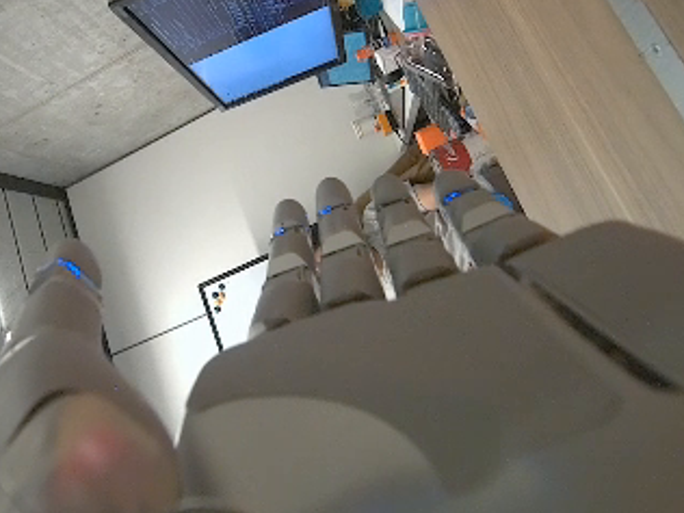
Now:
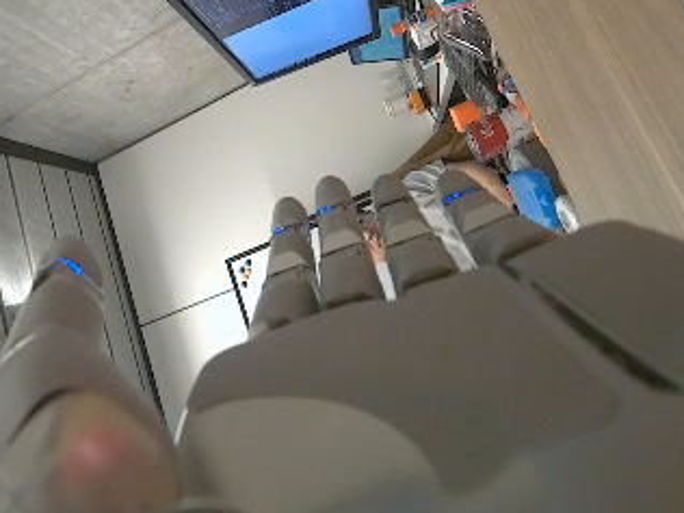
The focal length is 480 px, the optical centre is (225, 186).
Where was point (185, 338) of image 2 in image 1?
[157, 364]
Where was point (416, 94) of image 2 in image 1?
[384, 116]
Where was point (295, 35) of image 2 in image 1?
[263, 60]
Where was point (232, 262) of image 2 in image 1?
[205, 287]
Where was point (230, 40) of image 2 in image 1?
[197, 65]
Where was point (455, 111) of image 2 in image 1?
[420, 135]
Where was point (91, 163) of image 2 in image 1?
[60, 188]
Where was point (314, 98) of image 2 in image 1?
[285, 120]
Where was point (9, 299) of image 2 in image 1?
out of view
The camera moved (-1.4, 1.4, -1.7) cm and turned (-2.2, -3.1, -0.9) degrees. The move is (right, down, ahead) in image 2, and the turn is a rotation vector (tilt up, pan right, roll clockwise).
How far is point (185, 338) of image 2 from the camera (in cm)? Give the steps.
Same point in image 1: (157, 364)
Lens distortion: small, but non-square pixels can throw off triangulation
Depth by eye ≈ 244.2 cm
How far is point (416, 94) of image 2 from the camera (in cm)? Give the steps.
Same point in image 1: (384, 116)
Lens distortion: small, but non-square pixels can throw off triangulation
Depth by eye ≈ 186.4 cm
